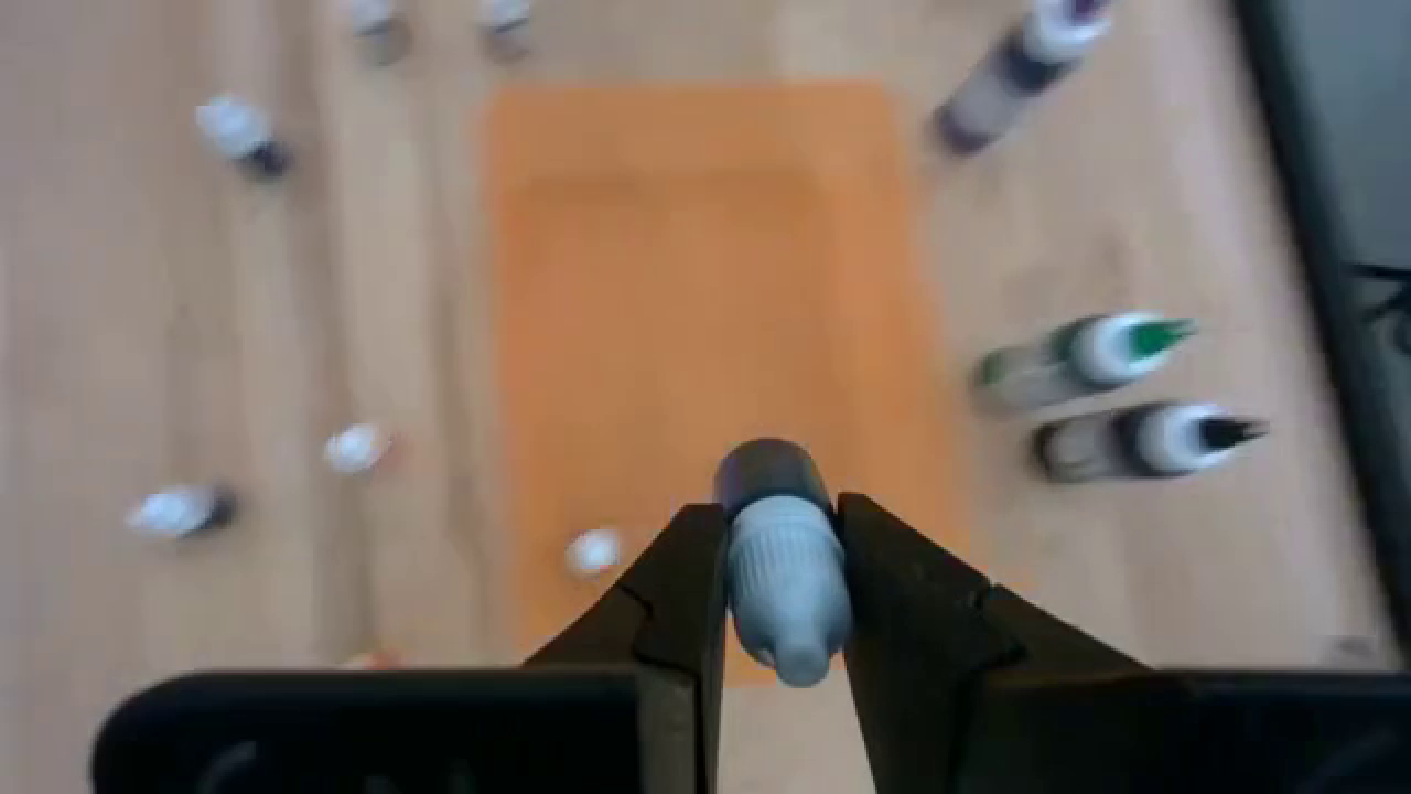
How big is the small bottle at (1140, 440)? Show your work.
Physical size ~ 10.4 cm
Edges: (1032, 446), (1261, 435)
Apparent size = sqrt((1261 - 1032)**2 + (446 - 435)**2) = 229 px
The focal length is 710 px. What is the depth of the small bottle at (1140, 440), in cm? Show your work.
Depth = focal length * physical size / apparent size = 710 * 10.4 / 229 = 32.2 cm
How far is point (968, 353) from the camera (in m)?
0.39
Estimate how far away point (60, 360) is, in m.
0.30
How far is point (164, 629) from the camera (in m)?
0.29
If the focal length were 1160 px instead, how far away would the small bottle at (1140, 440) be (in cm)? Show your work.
Depth = focal length * physical size / apparent size = 1160 * 10.4 / 229 = 52.7 cm
